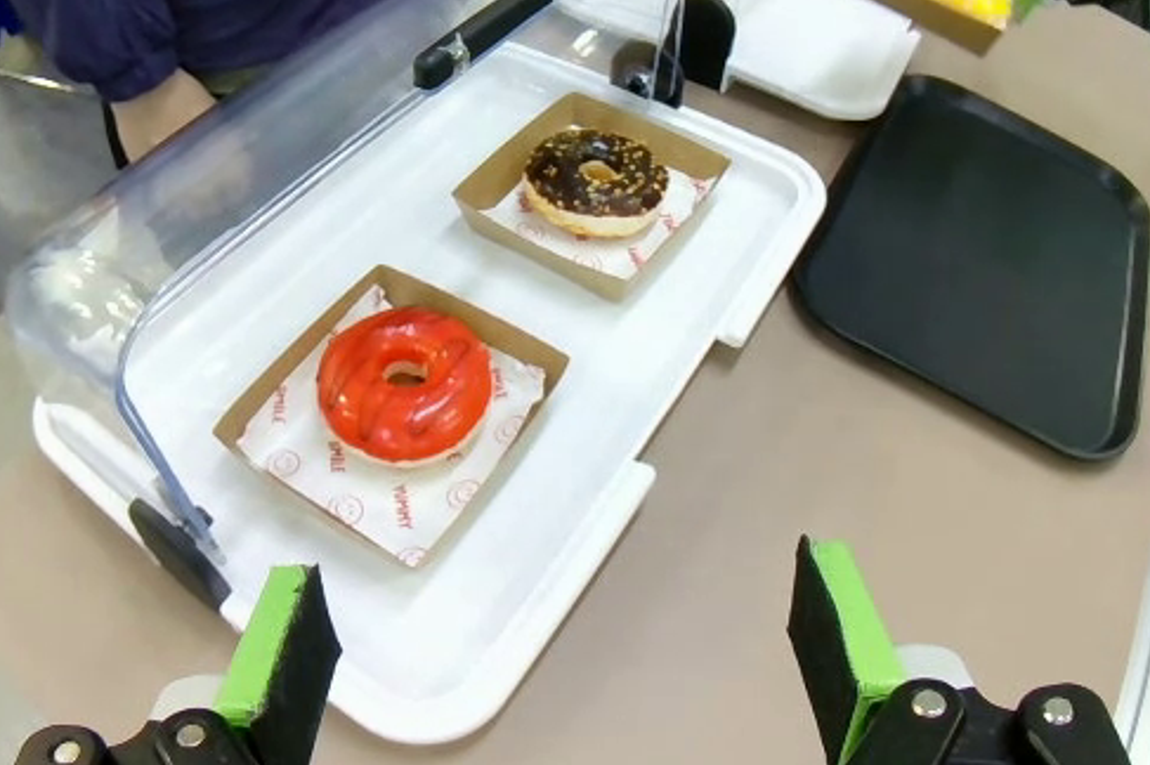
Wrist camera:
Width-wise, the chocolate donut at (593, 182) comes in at 0.088 meters.
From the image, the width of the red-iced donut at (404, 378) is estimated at 0.089 meters.
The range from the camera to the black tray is 0.552 meters.
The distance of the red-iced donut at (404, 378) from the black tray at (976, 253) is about 0.416 meters.
